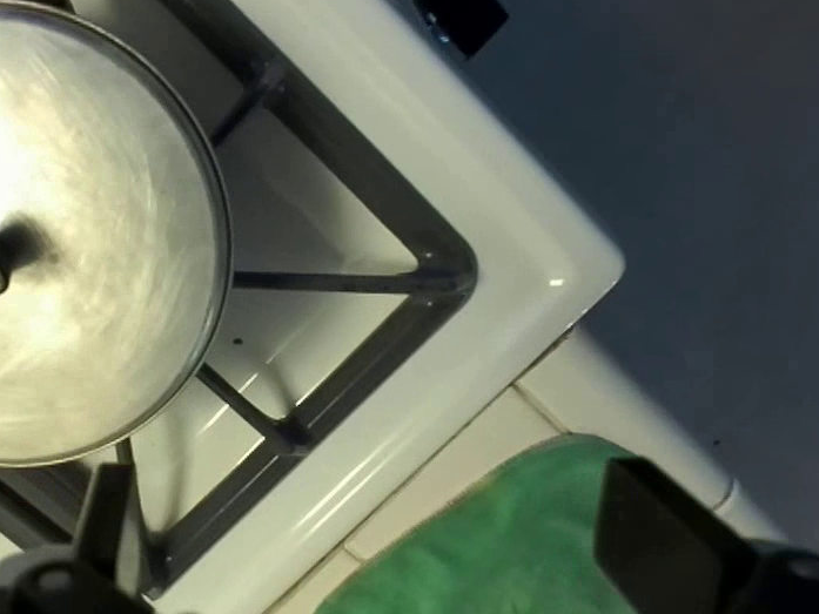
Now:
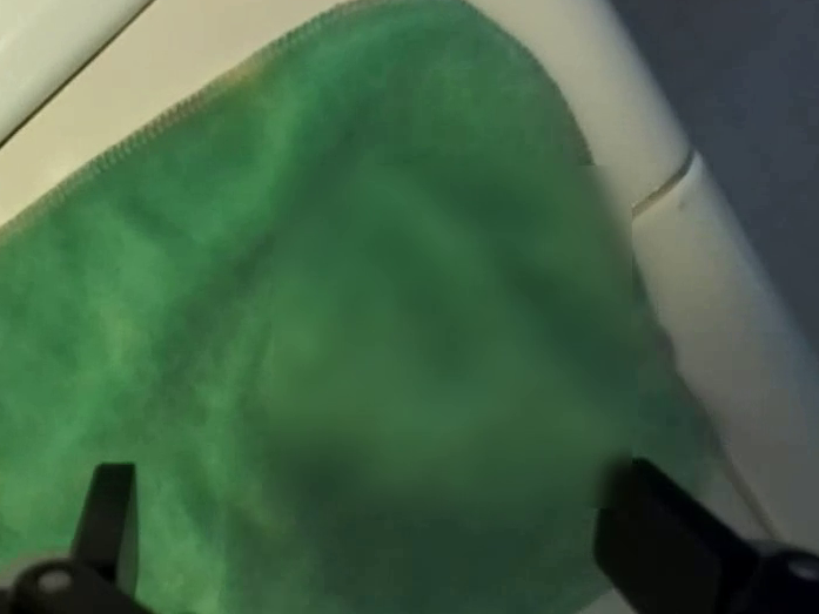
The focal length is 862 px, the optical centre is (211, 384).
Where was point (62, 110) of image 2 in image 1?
[394, 503]
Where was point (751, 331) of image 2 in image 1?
hidden
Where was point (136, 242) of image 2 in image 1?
[435, 564]
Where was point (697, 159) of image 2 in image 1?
[736, 484]
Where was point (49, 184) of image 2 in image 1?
[389, 537]
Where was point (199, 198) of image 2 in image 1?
[466, 542]
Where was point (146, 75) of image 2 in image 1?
[434, 483]
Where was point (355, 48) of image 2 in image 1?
[541, 468]
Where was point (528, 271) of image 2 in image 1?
hidden
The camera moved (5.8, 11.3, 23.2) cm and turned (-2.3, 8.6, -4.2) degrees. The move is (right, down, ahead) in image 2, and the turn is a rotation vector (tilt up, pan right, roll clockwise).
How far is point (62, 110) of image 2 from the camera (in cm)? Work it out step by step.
Same point in image 1: (394, 503)
Lens distortion: small
Without the rotation = (394, 503) rotated by (2.3, -8.6, 4.2) degrees = (254, 474)
Parallax in y = 474 - 110 = 364 px
Pixels from centre = 474 - 384 = 90 px
Depth = (focal length * move down - pixels from centre * move ahead) / parallax = (862 * 11.3 - 90 * 23.2) / 364 = (9740.6 - 2088) / 364 = 7652.6 / 364 = 21.0 cm
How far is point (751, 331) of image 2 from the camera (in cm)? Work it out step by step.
Same point in image 1: hidden, so can't triangulate
Depth by eye: about 25.5 cm
